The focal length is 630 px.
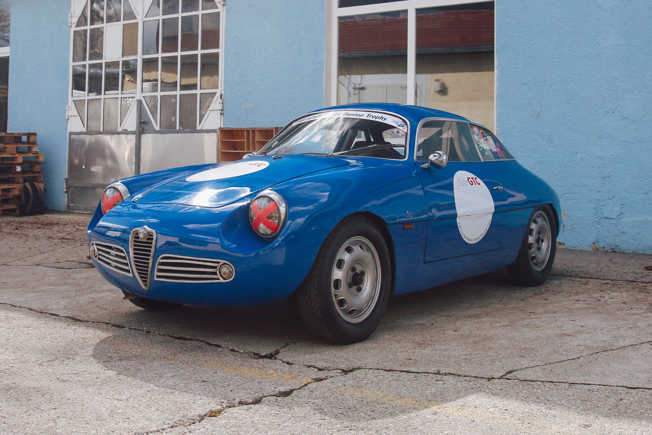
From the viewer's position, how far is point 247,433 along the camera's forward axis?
221 centimetres

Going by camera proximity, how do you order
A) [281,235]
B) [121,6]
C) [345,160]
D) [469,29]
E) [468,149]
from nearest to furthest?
1. [281,235]
2. [345,160]
3. [468,149]
4. [469,29]
5. [121,6]

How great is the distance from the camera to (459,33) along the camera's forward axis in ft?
25.7

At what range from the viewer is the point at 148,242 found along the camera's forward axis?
323 centimetres

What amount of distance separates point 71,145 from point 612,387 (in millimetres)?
9992

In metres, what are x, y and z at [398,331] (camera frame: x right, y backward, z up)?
(0.42, -3.66, -0.66)

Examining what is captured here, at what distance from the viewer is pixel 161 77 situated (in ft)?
32.3

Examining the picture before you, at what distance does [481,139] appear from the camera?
486 cm

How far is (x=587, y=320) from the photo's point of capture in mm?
3887

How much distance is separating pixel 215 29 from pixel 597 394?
26.3ft

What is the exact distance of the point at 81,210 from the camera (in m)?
10.6

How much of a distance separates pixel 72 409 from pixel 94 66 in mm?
9264

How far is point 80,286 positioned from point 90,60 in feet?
22.4

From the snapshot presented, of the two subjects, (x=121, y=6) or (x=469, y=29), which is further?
(x=121, y=6)

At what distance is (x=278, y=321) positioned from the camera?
384cm

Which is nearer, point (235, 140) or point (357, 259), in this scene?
point (357, 259)

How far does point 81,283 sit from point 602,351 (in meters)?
3.85

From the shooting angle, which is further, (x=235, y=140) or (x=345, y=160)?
(x=235, y=140)

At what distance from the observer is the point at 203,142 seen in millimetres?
9359

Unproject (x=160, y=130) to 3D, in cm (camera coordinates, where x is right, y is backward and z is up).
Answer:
(-258, -984, 136)

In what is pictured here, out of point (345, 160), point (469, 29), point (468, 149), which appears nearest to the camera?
point (345, 160)

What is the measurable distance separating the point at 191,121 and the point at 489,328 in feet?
22.5

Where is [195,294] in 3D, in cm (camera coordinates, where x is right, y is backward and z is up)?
(-65, -315, -38)
